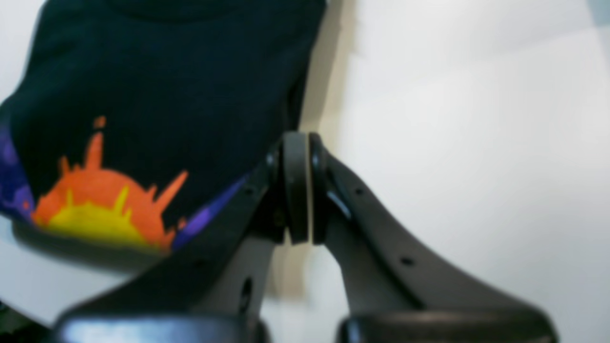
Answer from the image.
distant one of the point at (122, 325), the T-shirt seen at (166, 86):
The T-shirt seen at (166, 86).
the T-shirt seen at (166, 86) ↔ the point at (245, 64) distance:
2 in.
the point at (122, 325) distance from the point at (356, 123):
7 in.
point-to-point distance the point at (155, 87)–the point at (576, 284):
12 in.
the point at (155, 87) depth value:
7 in.
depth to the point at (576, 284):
6 in.
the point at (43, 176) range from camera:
7 in.
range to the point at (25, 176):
7 in.
